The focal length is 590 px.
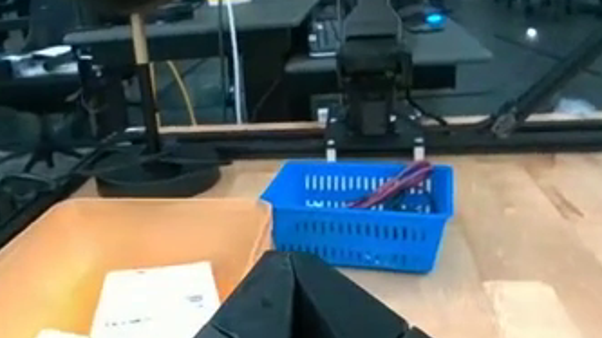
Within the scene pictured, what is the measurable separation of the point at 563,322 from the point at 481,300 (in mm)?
53

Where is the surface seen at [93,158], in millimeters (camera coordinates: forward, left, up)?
(738, 273, 14)

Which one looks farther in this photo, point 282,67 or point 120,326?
point 282,67

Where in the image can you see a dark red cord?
(400,185)

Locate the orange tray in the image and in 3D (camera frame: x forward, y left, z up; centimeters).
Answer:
(2,297), at (38.9, 21.2, -9.1)

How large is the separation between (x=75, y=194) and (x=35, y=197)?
0.054 meters

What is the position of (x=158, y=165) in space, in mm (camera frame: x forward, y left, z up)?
(676, 170, 4)

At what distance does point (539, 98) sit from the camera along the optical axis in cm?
72.9

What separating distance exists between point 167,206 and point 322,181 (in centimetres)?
16.4

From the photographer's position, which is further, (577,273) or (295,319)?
(577,273)

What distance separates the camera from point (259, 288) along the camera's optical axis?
0.285 ft

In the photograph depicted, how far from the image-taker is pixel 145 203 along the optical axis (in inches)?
18.69

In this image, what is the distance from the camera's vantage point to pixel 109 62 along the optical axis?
3.715 feet

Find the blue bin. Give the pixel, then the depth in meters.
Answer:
(358, 214), 0.466 meters

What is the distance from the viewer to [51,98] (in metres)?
2.222

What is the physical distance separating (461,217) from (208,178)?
0.278 meters

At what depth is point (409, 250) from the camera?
47.1 cm

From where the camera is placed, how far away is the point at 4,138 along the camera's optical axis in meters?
3.500

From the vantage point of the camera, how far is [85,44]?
3.721 ft

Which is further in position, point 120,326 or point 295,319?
point 120,326
